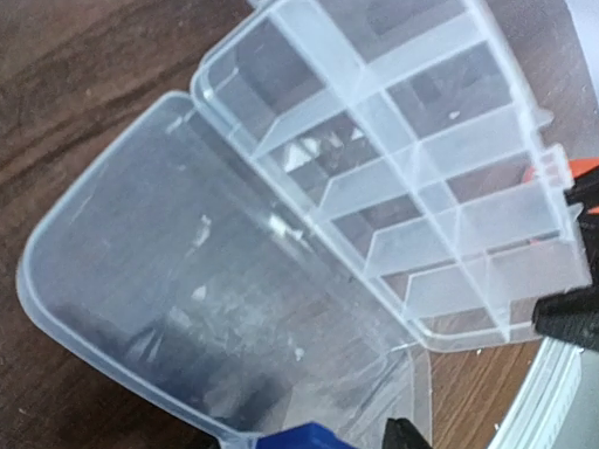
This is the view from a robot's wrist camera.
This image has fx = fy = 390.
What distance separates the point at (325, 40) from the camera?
6.9 cm
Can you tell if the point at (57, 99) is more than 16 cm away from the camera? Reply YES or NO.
NO
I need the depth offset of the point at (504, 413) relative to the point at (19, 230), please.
13.1 cm
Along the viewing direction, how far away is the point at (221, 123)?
10.0 cm
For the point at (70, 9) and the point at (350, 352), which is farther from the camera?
the point at (350, 352)
